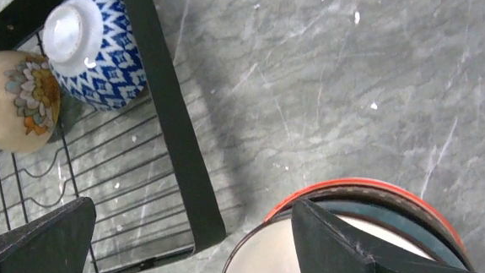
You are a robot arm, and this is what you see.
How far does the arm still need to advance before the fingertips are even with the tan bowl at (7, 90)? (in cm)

19.6 cm

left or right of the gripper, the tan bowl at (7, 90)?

Left

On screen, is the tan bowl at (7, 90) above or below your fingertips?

Above

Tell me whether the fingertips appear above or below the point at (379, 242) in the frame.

Above

